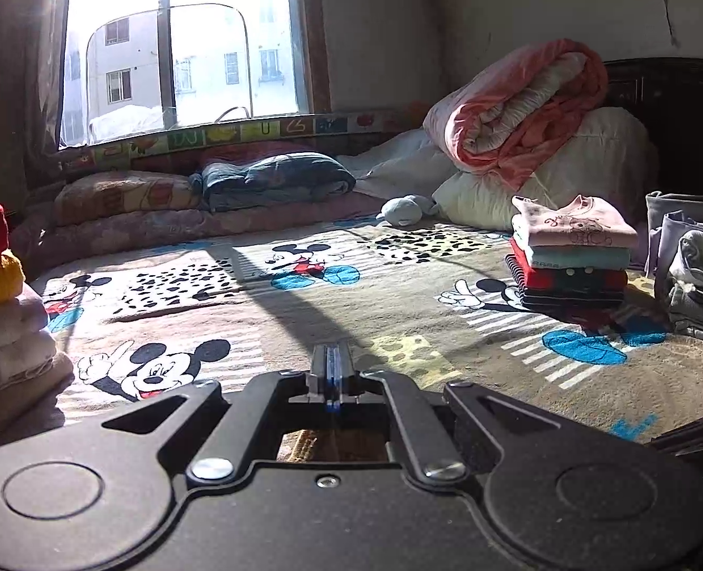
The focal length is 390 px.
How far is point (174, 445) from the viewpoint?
2.67 inches

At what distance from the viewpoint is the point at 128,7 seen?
1.290m

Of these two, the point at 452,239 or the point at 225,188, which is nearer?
the point at 452,239

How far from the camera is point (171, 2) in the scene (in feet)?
4.518

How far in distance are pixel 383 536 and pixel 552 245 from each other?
60.2 cm

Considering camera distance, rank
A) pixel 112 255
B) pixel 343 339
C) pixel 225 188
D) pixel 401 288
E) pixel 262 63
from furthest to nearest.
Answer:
pixel 262 63 > pixel 225 188 > pixel 112 255 > pixel 401 288 > pixel 343 339

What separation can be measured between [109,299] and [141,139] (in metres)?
1.040

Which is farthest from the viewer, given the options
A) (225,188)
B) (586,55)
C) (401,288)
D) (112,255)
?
(225,188)

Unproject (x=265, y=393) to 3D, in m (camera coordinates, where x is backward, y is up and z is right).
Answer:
(-0.092, -0.026, -0.021)

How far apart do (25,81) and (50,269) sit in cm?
90.5

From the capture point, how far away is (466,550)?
45 millimetres

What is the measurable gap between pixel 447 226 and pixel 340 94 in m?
1.025

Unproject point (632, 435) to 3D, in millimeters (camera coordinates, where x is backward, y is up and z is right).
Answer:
(-297, -153, 281)

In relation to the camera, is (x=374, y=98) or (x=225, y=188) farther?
(x=374, y=98)

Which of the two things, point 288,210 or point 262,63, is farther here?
point 262,63

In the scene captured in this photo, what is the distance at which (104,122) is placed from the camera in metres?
1.435

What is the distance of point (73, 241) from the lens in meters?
1.112

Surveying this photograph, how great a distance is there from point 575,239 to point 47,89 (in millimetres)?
1896

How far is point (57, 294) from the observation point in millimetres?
790

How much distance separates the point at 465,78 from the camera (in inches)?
69.76

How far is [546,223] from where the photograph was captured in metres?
0.572

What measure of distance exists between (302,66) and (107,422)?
77.23 inches

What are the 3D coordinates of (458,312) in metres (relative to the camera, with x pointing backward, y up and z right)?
(-0.605, -0.044, 0.168)
